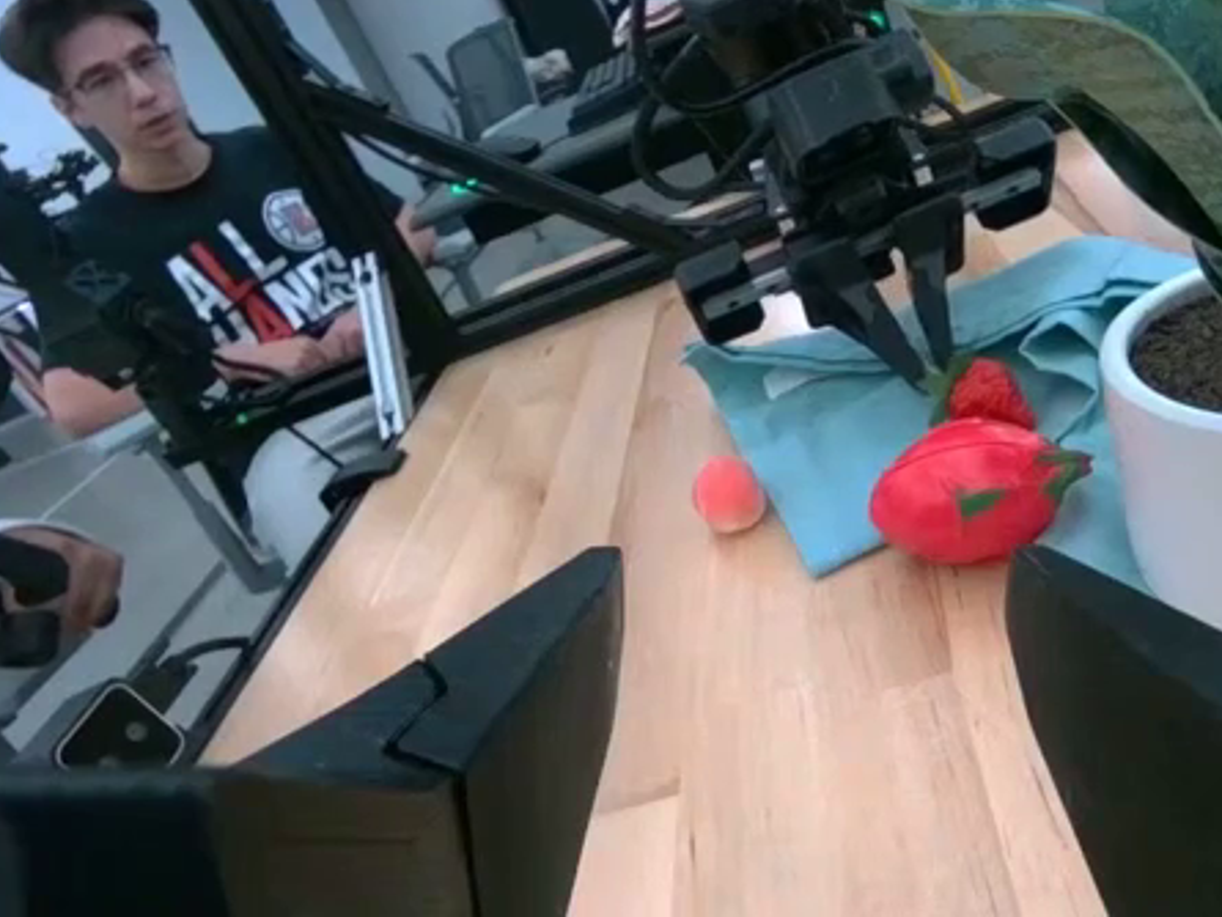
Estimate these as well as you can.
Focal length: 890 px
The strawberry at column 981, row 385 would end up on which side, right or left, if the picture were turned through 180°?
=> left
Would shoving the red toy fruit at column 967, row 492 rightward bring it closer to the middle of the picture?
=> no
Which side of the photo is the strawberry at column 981, row 385 on, left or right?
=> right
